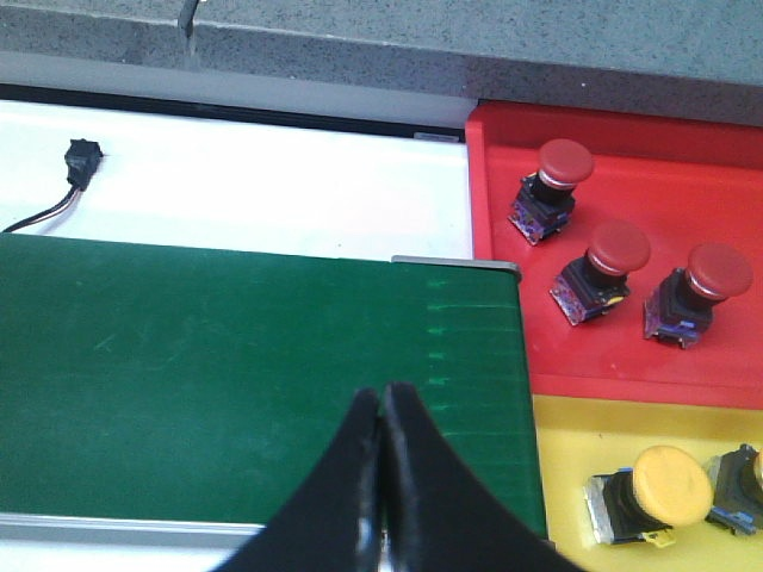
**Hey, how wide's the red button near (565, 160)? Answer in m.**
0.035

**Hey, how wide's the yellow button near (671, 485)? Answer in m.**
0.037

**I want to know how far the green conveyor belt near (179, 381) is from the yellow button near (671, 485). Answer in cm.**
24.6

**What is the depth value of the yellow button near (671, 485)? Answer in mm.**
283

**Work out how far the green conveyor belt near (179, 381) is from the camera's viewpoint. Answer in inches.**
11.8

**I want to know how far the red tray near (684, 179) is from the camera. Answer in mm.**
501

